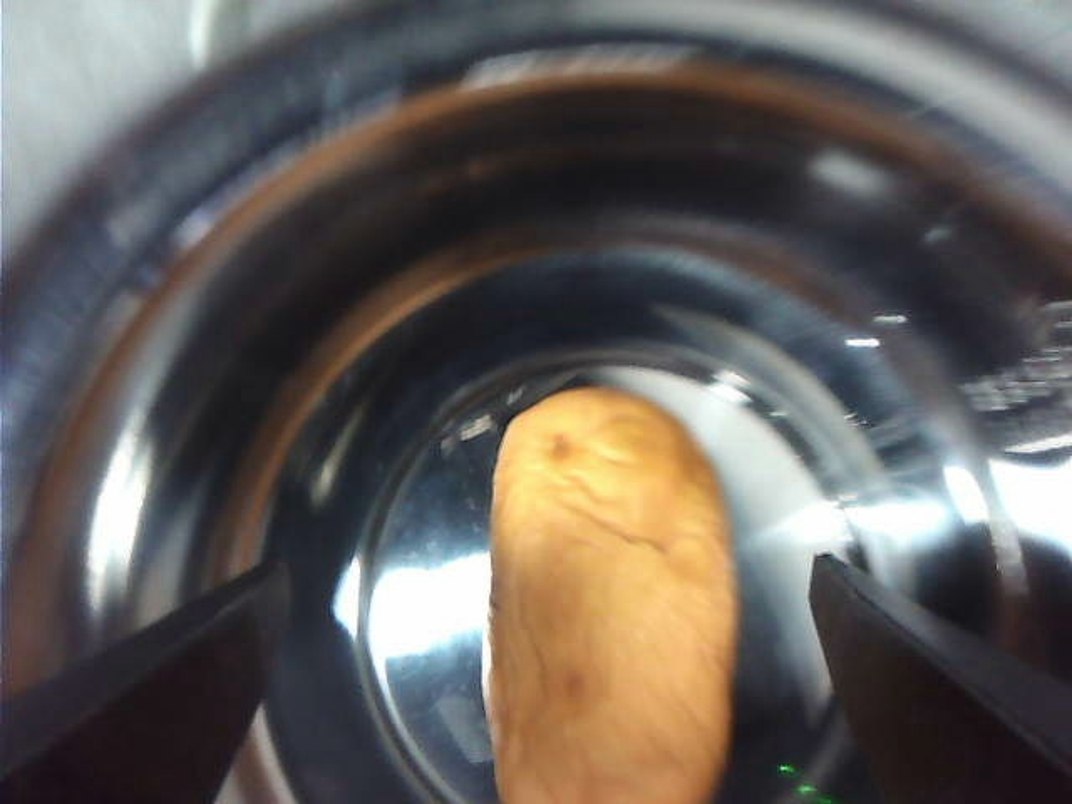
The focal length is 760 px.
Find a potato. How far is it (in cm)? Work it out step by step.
Pixel: (612, 635)
Edge pixels: (491, 596), (736, 596)
Apparent size = 736 - 491 = 245 px
Physical size ≈ 4.6 cm
Depth = focal length · physical size / apparent size = 760 · 4.6 / 245 = 14.3 cm
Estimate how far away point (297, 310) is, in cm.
16.4
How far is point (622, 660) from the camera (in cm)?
13.5
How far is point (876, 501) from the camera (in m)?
0.189
